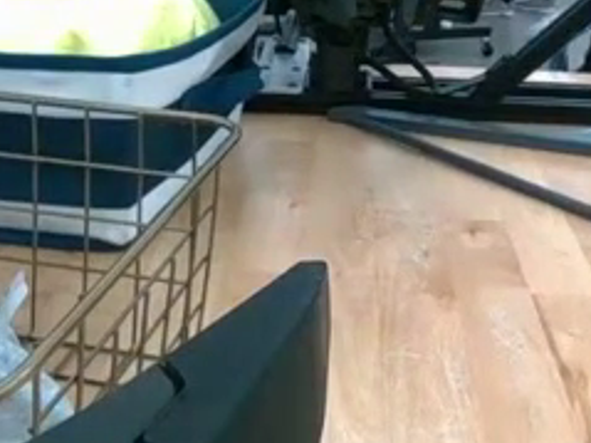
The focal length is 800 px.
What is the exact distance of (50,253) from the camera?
0.52 meters

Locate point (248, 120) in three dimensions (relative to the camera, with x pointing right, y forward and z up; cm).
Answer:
(-4.1, 74.3, 9.4)

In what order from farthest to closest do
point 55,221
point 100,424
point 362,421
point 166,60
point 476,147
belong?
point 476,147
point 55,221
point 166,60
point 362,421
point 100,424

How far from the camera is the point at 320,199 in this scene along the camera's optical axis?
0.60 metres

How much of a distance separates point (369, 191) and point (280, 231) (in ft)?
0.30

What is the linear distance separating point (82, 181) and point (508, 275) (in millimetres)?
263

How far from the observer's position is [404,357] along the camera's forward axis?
42.6 cm

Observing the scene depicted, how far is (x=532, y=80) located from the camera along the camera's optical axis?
80.4 centimetres

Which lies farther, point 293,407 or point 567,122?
point 567,122

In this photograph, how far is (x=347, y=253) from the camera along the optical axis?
0.53 metres

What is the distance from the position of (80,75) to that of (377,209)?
23.4cm

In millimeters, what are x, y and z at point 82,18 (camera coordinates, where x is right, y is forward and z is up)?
(-124, 484, 121)

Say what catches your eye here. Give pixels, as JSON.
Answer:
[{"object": "wire basket", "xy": [134, 228]}]

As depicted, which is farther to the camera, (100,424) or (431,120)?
(431,120)

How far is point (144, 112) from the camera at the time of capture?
0.41 metres

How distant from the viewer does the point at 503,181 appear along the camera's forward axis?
2.029 ft

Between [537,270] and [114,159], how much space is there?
26.8 centimetres

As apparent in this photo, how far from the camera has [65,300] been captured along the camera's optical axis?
478 mm
